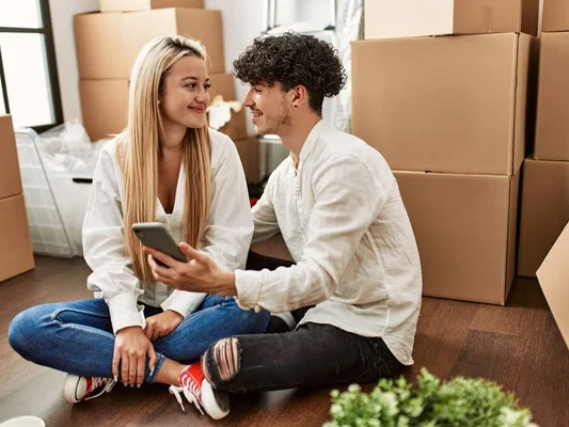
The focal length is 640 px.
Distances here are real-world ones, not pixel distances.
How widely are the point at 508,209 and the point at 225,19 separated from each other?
2.09m

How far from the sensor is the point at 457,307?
2.08 m

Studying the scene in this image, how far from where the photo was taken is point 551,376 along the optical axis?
1591 mm

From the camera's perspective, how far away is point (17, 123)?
3.19 metres

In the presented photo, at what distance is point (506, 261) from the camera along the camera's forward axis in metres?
2.05

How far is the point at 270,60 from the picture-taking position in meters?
1.47

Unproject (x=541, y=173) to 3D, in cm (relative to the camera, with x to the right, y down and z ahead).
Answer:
(88, -14, 219)

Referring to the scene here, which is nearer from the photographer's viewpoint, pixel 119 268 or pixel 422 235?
pixel 119 268

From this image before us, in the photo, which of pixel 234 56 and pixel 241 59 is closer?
pixel 241 59

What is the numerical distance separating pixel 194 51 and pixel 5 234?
128 cm

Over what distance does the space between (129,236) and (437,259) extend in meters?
1.05

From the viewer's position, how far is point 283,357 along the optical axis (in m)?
1.45

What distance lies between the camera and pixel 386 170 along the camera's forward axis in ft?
4.91

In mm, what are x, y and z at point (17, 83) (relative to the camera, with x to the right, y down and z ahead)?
(-1327, -645, 3195)

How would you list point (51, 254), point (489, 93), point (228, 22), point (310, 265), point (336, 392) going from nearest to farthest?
point (336, 392) < point (310, 265) < point (489, 93) < point (51, 254) < point (228, 22)

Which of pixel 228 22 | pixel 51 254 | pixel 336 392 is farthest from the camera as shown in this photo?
pixel 228 22

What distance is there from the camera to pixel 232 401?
1.53 m

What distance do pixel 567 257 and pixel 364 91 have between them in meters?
0.89

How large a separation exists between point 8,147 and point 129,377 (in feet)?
4.46

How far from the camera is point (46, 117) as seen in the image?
3365mm

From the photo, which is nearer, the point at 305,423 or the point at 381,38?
the point at 305,423

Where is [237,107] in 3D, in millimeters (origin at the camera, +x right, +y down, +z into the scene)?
(-239, -541, 3271)

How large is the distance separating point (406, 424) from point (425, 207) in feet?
4.49
